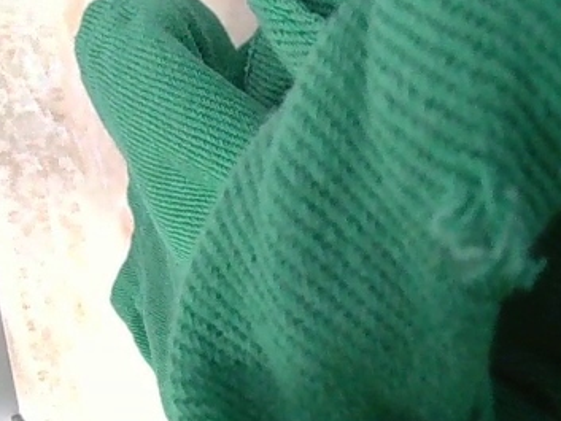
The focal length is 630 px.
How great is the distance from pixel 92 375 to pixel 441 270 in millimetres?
337

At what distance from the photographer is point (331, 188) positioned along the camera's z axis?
0.063 metres

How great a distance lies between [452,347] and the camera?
6.1 cm

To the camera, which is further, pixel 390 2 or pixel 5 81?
pixel 5 81

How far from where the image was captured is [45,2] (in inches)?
11.68

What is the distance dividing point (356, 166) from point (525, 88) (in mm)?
17

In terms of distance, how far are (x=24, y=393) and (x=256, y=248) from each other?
59.5cm

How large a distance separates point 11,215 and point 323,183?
0.444m

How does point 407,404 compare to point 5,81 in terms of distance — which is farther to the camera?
point 5,81

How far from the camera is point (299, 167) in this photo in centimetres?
6.3

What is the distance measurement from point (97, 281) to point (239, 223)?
0.869 feet

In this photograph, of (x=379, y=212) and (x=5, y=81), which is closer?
(x=379, y=212)

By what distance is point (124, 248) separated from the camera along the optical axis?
0.272 meters

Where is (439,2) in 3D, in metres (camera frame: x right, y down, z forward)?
(0.015, -0.019, 0.058)

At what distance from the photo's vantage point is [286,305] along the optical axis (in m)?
0.063

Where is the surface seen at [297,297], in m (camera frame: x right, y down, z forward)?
(0.002, 0.009, 0.063)

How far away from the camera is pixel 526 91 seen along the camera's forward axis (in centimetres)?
5.7

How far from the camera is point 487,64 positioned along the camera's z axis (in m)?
0.057

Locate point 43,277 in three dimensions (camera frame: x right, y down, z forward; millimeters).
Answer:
(-153, 44, 420)

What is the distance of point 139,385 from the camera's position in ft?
0.953
